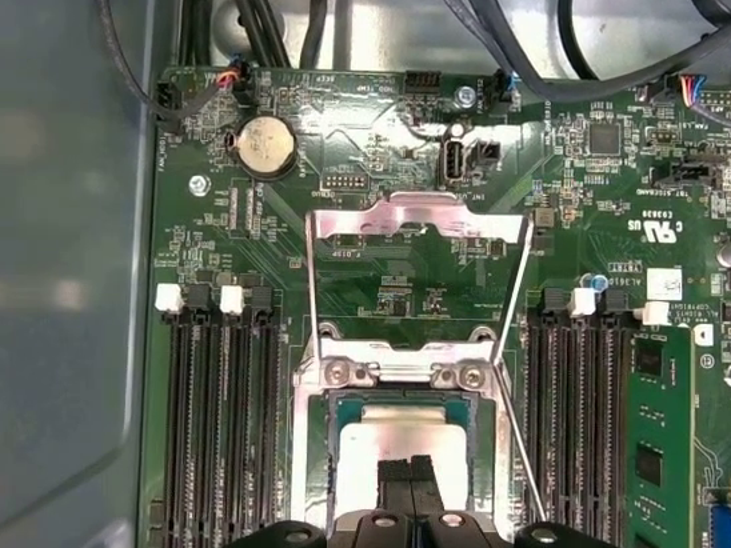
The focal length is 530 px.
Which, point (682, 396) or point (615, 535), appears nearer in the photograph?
point (682, 396)

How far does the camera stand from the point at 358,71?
192mm

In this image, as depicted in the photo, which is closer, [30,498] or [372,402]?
[30,498]

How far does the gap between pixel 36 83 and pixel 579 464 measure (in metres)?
0.197

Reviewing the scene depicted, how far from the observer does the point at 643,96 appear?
7.55 inches

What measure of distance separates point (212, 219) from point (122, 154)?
0.118 feet

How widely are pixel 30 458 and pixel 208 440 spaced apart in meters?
0.063

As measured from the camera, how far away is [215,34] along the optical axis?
0.683ft

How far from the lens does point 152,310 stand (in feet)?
0.608

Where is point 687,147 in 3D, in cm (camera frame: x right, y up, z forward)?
(11.9, 4.7, 19.1)

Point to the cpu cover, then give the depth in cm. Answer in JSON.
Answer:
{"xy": [420, 216], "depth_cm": 14.1}

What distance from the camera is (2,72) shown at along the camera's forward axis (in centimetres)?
11.3

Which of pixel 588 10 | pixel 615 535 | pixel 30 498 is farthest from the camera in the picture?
pixel 588 10

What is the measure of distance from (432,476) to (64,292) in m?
0.108

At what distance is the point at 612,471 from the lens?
181mm

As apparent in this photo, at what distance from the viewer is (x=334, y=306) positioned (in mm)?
187

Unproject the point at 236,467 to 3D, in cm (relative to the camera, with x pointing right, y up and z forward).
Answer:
(-4.4, -6.6, 18.3)

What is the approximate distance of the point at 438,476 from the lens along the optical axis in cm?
17.4
